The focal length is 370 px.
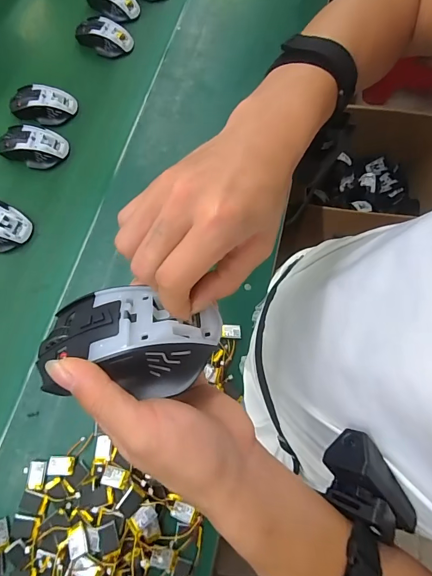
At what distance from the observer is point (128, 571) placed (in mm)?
464

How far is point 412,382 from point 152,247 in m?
0.179

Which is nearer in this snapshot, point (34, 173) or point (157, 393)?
point (157, 393)

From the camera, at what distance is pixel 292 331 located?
0.346 meters

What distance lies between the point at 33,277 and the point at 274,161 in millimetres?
474

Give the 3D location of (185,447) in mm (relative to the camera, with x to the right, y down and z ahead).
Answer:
(-16, 78, 195)

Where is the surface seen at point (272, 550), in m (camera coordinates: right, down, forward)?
(0.029, 0.140, 0.220)

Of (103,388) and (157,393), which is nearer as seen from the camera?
(103,388)

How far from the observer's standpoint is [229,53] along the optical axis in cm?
72.3

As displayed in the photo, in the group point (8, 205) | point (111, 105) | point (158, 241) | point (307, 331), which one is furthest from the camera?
point (111, 105)

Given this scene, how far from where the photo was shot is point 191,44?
2.299 ft

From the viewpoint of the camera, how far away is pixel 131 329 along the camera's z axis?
0.708 ft

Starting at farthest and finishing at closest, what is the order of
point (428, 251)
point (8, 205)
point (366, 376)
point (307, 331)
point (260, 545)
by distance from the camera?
point (8, 205) → point (307, 331) → point (366, 376) → point (428, 251) → point (260, 545)

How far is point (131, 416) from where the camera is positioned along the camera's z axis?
193mm

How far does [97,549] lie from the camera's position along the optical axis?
0.445 metres

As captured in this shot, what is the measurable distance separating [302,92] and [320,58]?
0.032 m

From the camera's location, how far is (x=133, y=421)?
0.192 metres

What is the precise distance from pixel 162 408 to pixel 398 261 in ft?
0.605

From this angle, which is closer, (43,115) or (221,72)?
(43,115)

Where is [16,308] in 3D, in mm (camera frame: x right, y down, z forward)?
(-301, 27, 538)

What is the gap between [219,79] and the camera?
69.3 cm

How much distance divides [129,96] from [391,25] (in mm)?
550

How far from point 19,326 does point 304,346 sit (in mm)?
420
